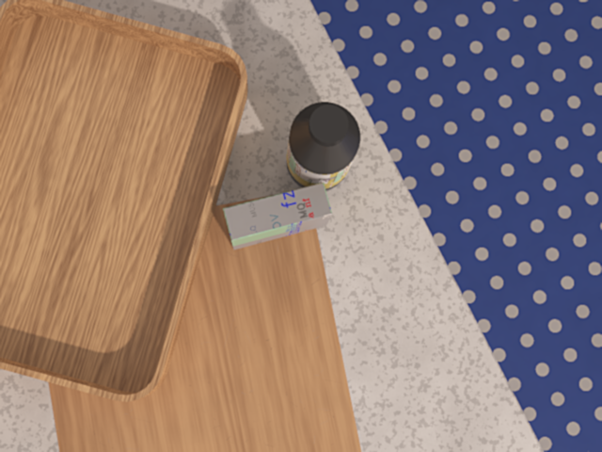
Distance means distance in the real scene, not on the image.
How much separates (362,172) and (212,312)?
0.610 feet

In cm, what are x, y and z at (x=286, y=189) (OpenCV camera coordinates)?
(-1.3, -3.3, 81.5)

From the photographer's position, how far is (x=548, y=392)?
1.45 metres

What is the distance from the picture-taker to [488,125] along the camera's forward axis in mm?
1509

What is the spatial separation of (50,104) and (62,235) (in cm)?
12.1

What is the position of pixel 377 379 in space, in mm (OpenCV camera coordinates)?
(68, 136, 796)

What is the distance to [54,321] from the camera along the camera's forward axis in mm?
786

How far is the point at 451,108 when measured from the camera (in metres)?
1.51

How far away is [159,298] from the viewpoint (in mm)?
793

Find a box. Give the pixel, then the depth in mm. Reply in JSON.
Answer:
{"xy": [277, 216], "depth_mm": 740}

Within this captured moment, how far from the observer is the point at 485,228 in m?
1.49

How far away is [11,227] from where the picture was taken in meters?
0.80

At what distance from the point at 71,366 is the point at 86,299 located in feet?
0.19

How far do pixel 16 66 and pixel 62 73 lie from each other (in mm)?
42

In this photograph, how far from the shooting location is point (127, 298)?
792mm
